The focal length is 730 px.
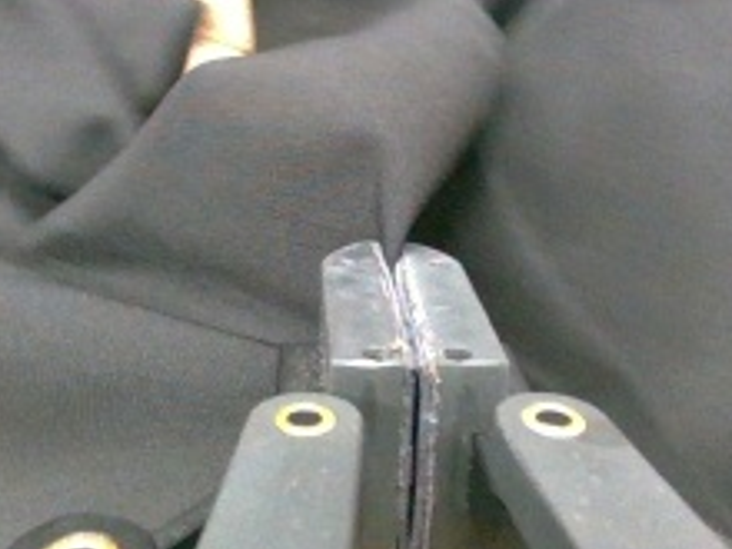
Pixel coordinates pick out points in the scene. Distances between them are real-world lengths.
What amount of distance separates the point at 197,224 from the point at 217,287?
1.5cm

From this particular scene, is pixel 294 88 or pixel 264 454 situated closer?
pixel 264 454

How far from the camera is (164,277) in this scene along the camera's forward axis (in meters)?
0.162

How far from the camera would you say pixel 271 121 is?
0.471 ft

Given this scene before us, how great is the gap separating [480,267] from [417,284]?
78mm

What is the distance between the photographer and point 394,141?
0.140 meters

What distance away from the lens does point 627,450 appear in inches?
2.65

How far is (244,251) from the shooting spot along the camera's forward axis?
0.153 m

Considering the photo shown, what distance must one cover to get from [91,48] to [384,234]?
117 mm

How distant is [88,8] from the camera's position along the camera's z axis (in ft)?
0.667

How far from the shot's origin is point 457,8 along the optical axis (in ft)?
0.575

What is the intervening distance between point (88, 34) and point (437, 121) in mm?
111

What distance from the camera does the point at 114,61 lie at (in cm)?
20.0

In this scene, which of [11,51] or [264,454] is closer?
[264,454]

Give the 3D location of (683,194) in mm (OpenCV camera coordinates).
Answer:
(69, -17, 161)

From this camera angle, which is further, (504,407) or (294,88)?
(294,88)

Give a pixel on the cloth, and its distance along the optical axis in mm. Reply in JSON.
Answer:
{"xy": [647, 191], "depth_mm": 164}

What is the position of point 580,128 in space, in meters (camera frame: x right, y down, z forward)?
(0.050, -0.035, 0.173)
